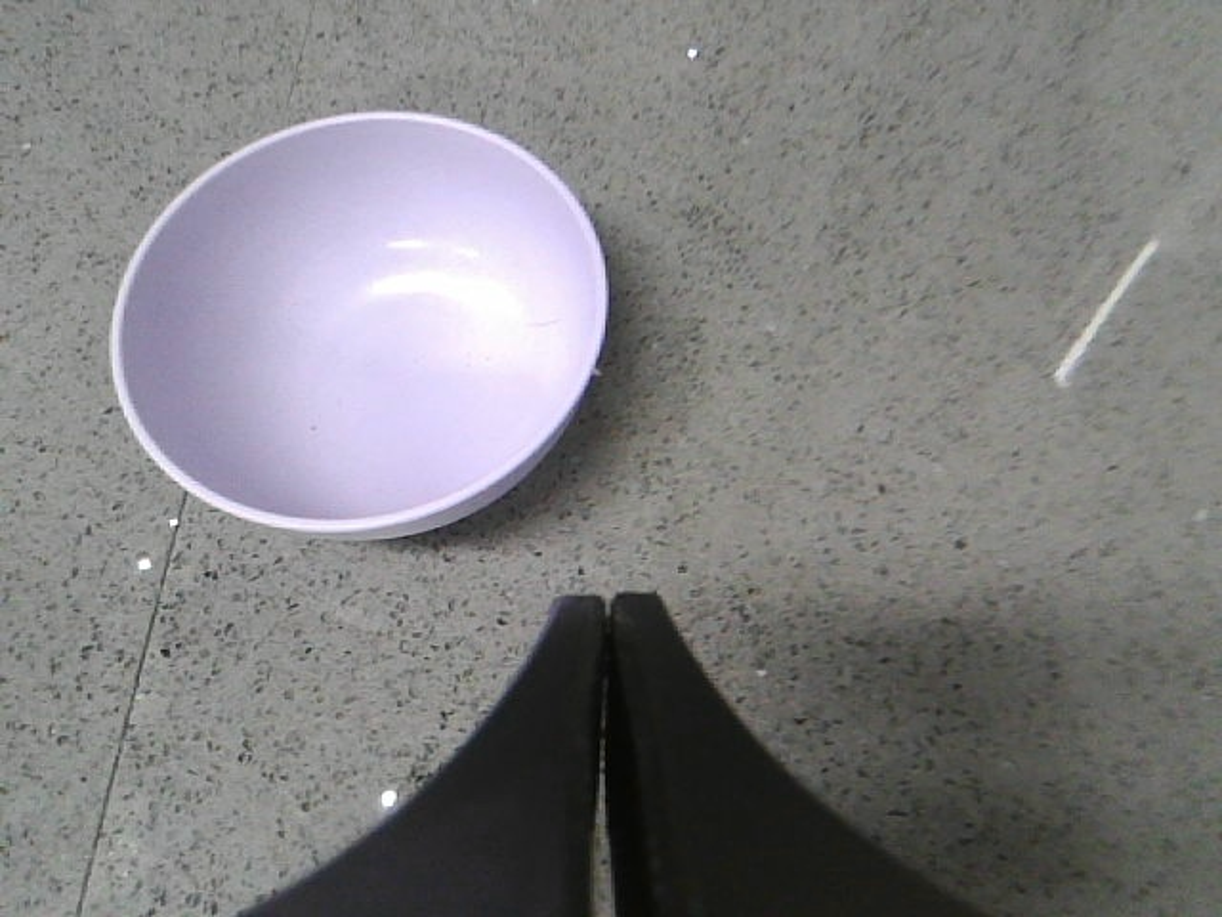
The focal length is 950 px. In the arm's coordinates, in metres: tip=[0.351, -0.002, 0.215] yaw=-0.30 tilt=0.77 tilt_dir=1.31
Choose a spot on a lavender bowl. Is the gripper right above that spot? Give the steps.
Lavender bowl: pixel (359, 319)
Where the gripper would land: (618, 752)
Error right in the image ≈ -0.086 m
Error up in the image ≈ 0.133 m
Image right, in the arm's axes = (cos(yaw), sin(yaw)) = (cos(-0.30), sin(-0.30)) = (0.955, -0.296)
Image up, in the arm's axes = (-sin(yaw), cos(yaw)) = (0.296, 0.955)
Move = error right × image right + error up × image up = -0.086 × (0.955, -0.296) + 0.133 × (0.296, 0.955) = (-0.043, 0.152) m
Target = tip + move = (0.351, -0.002) + (-0.043, 0.152) = (0.308, 0.150) m
Distance to move = √((-0.043)² + 0.152²) = 0.158 m
Lined up (within 0.02 m)? 0.158 ≥ 0.02, so no
